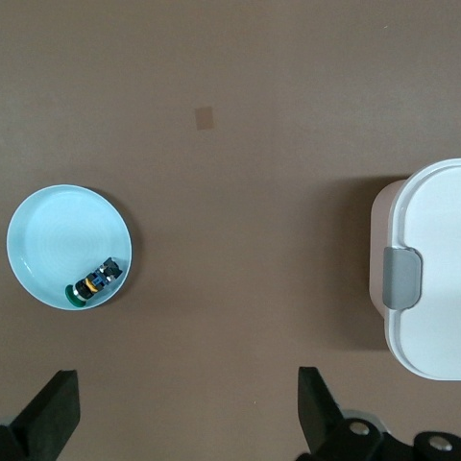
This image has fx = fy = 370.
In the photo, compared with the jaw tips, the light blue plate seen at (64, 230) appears higher.
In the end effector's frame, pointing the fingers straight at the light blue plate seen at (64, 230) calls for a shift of 0.210 m to the left and 0.035 m up.
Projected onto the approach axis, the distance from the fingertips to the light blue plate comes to 0.385 m.
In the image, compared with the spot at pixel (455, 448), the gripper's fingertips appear higher.
